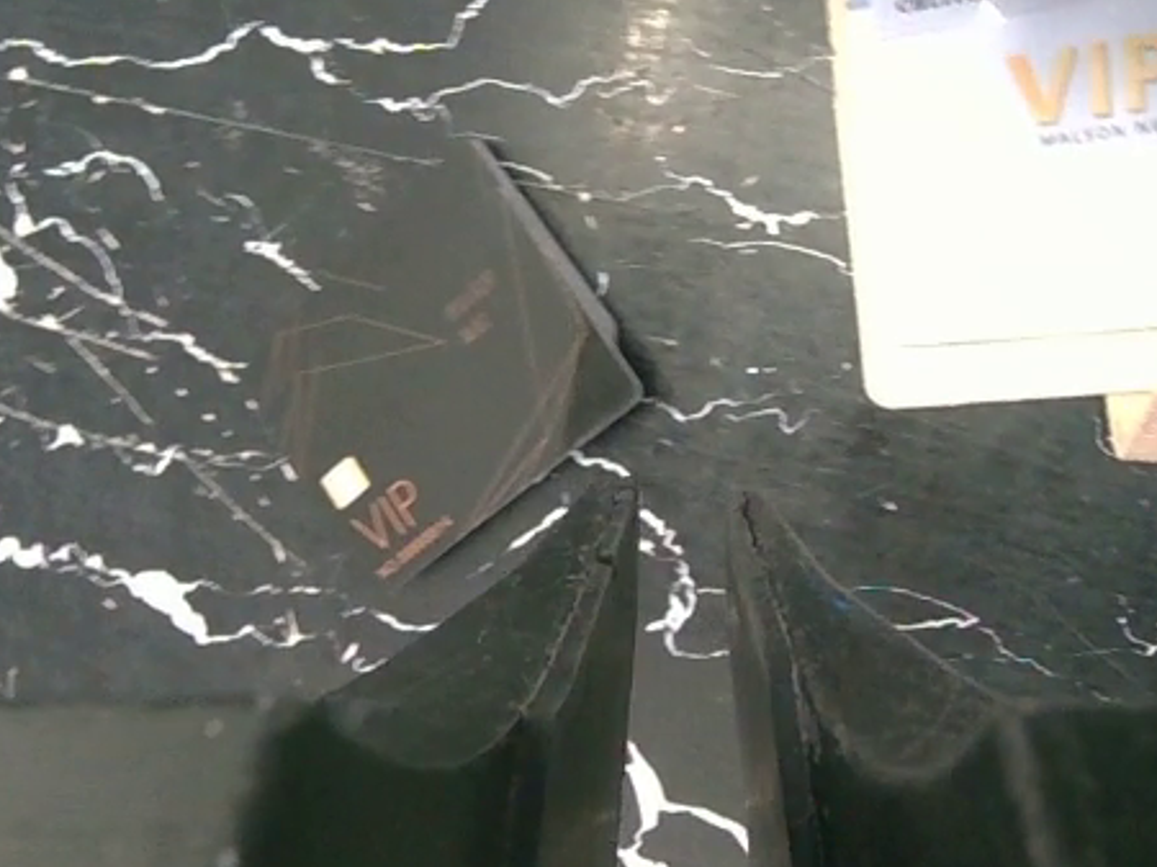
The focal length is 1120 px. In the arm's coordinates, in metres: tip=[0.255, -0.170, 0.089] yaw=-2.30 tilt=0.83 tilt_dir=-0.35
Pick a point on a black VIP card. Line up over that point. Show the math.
Black VIP card: at (451, 374)
Spot straight below the gripper: (822, 427)
Gap right in the picture ≈ -0.080 m
Gap up in the picture ≈ 0.007 m
Picture right, in the arm's axes = (cos(yaw), sin(yaw)) = (cos(-2.30), sin(-2.30)) = (-0.666, -0.746)
Picture up, in the arm's axes = (-sin(yaw), cos(yaw)) = (0.746, -0.666)
Move = gap right * picture right + gap up * picture up = -0.080 * (-0.666, -0.746) + 0.007 * (0.746, -0.666) = (0.059, 0.055) m
Target = tip + move = (0.255, -0.170) + (0.059, 0.055) = (0.314, -0.115) m
Distance to move = sqrt(0.059^2 + 0.055^2) = 0.081 m
Lined up to begin with (within 0.02 m)? 0.081 >= 0.02, so no
